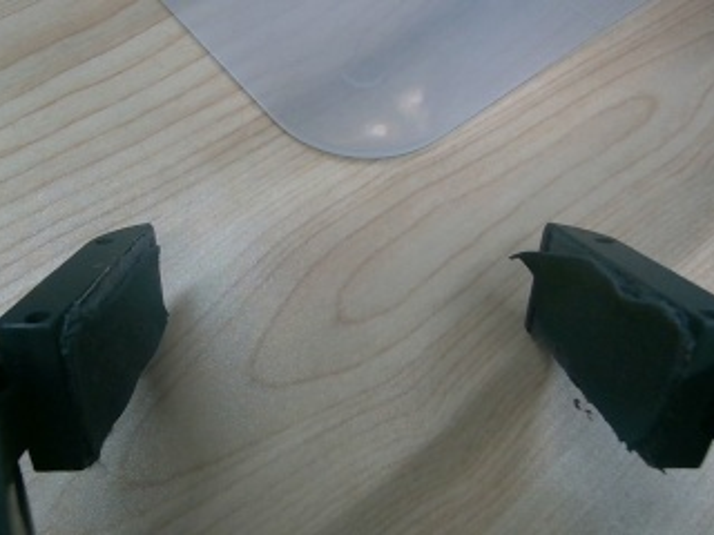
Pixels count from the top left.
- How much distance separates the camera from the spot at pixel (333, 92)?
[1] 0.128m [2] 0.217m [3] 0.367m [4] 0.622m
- 1
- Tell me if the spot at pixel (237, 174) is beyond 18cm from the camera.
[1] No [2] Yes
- 1
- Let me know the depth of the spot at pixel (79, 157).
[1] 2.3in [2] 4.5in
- 2
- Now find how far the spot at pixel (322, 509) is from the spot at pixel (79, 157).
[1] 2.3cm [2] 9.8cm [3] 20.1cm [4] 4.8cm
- 2
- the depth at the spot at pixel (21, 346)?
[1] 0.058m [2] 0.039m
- 1
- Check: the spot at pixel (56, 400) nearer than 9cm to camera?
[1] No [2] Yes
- 2
